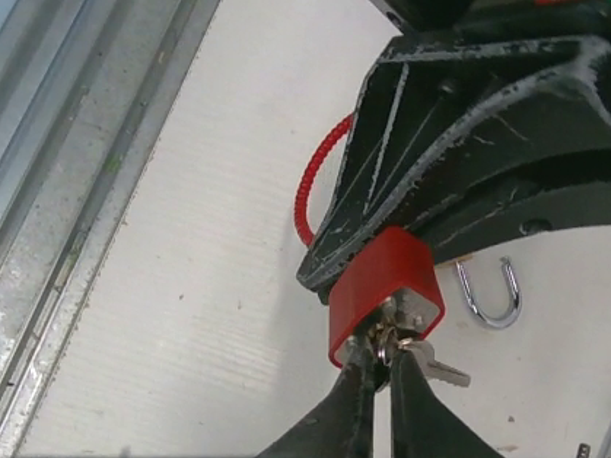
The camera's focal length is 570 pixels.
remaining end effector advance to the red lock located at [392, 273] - 0.8in
